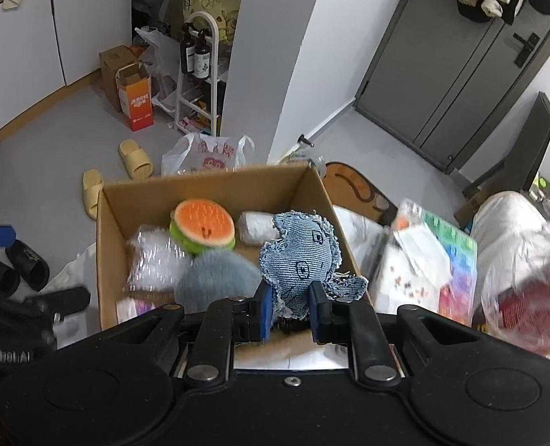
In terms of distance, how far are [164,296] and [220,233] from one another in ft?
0.272

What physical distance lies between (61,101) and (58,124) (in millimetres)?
215

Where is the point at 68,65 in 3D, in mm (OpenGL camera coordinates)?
(-1145, 843, -1197)

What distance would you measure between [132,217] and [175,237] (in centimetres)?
5.0

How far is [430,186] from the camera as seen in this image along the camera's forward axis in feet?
5.156

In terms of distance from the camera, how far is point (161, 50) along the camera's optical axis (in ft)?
3.799

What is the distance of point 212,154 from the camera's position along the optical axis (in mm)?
1082

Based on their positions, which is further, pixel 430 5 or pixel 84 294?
pixel 430 5

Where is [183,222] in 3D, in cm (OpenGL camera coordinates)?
(-8.1, 0.0, -26.1)

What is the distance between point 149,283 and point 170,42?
134.5 centimetres

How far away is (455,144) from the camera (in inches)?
59.79

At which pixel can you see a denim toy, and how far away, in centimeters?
[298,257], 14.7 centimeters

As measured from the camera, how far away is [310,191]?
0.300 m

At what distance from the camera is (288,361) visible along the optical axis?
0.944 ft

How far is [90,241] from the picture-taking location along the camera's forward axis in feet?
3.254

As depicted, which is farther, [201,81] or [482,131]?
[482,131]

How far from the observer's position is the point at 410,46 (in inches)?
51.90
